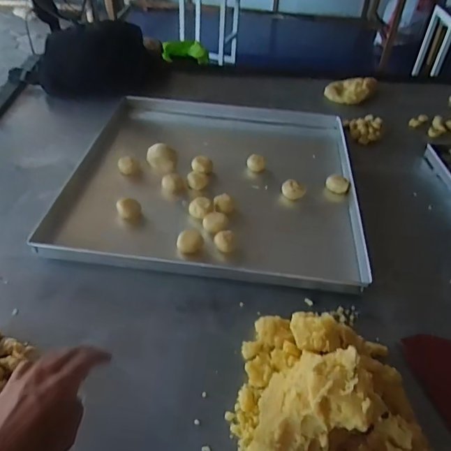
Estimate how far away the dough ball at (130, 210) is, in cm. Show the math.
Endpoints: (116, 209), (141, 209)
True size ≈ 4.2 cm
Apparent size = 141 − 116 = 25 px
Focal length ≈ 420 px
Distance from the camera = focal length × true size / apparent size = 420 × 4.2 / 25 = 70.6 cm
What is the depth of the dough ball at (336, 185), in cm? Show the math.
Endpoints: (325, 184), (350, 184)
True size ≈ 4.8 cm
Apparent size = 350 − 325 = 25 px
Distance from the camera = focal length × true size / apparent size = 420 × 4.8 / 25 = 80.6 cm
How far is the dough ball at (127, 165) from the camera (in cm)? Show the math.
Endpoints: (126, 156), (126, 175)
True size ≈ 3.7 cm
Apparent size = 175 − 156 = 19 px
Distance from the camera = focal length × true size / apparent size = 420 × 3.7 / 19 = 81.8 cm
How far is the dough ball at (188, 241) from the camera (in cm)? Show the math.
Endpoints: (176, 242), (203, 242)
True size ≈ 4.3 cm
Apparent size = 203 − 176 = 27 px
Distance from the camera = focal length × true size / apparent size = 420 × 4.3 / 27 = 66.9 cm
